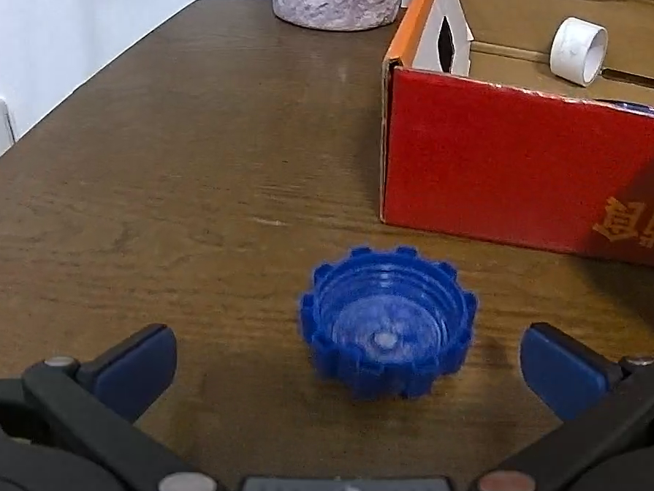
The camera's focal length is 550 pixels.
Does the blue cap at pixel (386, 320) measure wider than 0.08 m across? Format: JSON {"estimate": false}
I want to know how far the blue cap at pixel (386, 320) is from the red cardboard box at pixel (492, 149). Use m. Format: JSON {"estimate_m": 0.072}
